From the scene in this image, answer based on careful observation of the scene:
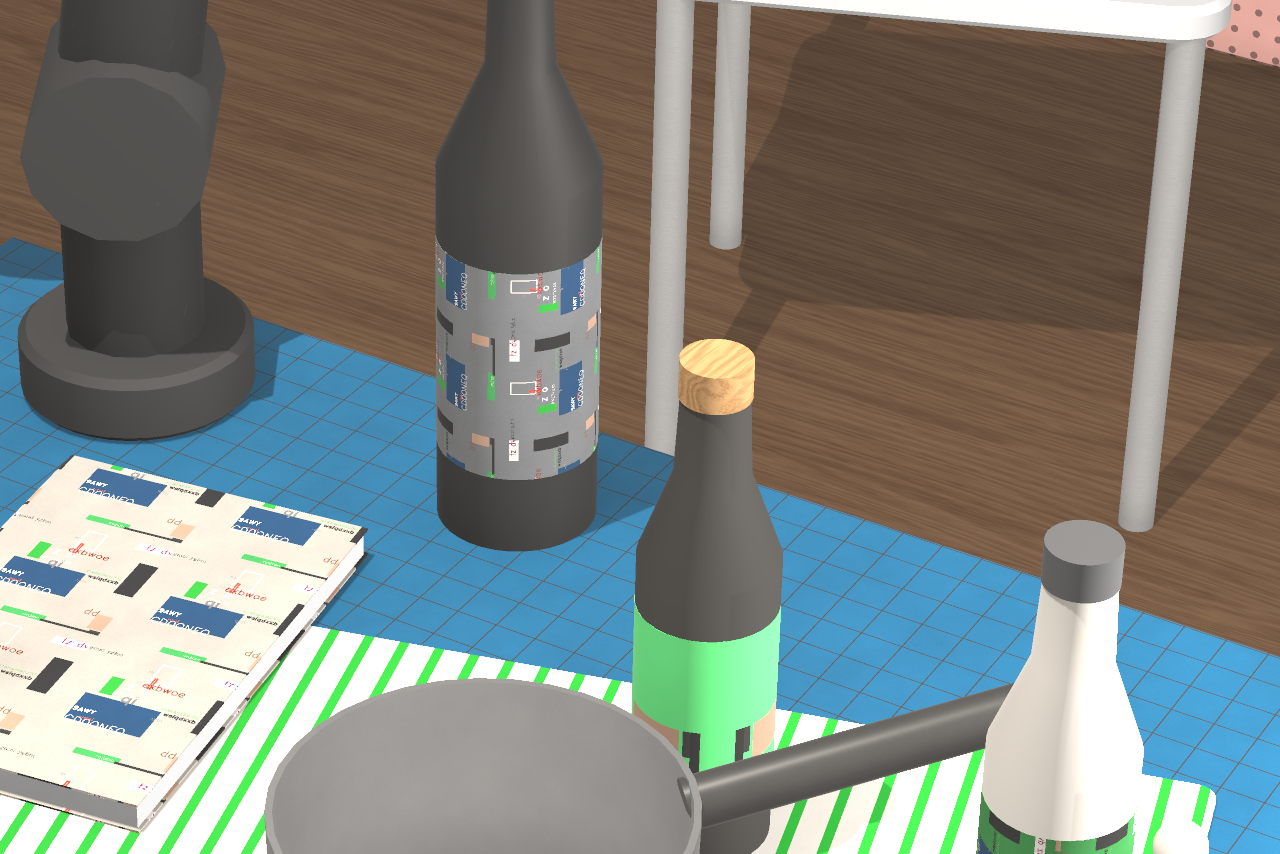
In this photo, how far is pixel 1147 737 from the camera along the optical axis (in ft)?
5.868

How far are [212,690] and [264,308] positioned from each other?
171.0 centimetres

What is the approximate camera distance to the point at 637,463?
77.40 inches

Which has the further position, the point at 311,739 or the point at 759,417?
the point at 759,417

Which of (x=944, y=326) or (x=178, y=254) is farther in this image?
(x=944, y=326)

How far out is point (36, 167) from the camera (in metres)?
1.898

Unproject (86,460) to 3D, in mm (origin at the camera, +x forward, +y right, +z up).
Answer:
(1926, -262, -16)

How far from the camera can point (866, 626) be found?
1855mm

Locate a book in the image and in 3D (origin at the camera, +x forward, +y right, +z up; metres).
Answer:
(144, 629), at (1.811, -0.221, -0.090)

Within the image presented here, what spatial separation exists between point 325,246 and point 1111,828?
209.0 cm

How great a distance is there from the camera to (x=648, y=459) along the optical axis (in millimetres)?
1969

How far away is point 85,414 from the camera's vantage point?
1964mm

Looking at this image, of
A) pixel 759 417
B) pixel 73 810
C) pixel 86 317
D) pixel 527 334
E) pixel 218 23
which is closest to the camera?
pixel 73 810

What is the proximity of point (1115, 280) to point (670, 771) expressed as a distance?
6.505 feet

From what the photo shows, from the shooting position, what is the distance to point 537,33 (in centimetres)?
178.2

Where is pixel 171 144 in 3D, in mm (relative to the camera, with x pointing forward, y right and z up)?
(1892, -218, 132)

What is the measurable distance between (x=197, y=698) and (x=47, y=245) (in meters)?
1.829

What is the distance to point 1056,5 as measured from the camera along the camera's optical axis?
9.742 ft
